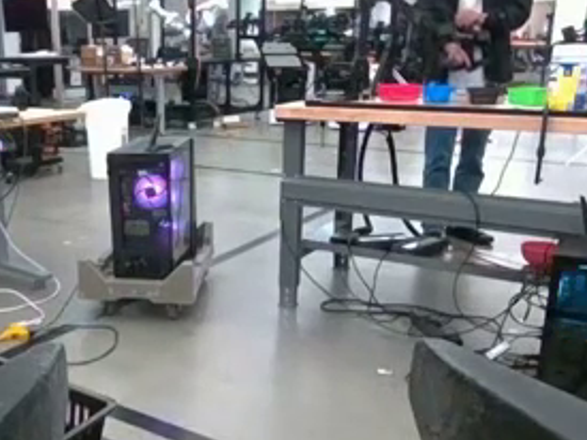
**Is the surface at (220, 244) further back in the scene than the surface at (165, 349)? Reply YES or NO.**
YES

**Is the surface at (48, 285) further back in the scene than the surface at (581, 317)? Reply YES or NO.**
YES

**Is the surface at (225, 253) further back in the scene than the surface at (80, 366)? Reply YES or NO.**
YES

**Please tell me the depth of the surface at (216, 362) as seen from the camera. Give it in meters.**
2.11m

**How long would a straight line from the surface at (581, 317) to the surface at (225, 253) be? Give it in meters.**
1.56m

